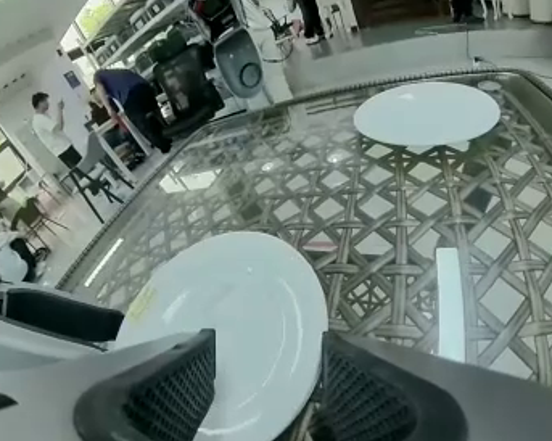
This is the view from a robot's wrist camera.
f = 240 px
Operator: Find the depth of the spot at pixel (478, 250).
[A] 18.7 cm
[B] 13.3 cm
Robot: B
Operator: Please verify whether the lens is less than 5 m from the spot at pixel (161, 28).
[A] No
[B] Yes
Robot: B
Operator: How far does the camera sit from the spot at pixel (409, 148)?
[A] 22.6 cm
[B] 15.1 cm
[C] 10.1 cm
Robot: A
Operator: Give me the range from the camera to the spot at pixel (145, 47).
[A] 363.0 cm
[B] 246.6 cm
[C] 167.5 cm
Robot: B
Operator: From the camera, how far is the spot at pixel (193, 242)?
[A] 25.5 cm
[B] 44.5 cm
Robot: A
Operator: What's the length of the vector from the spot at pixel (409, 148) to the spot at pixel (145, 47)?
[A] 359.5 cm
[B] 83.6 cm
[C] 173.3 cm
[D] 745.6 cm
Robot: A
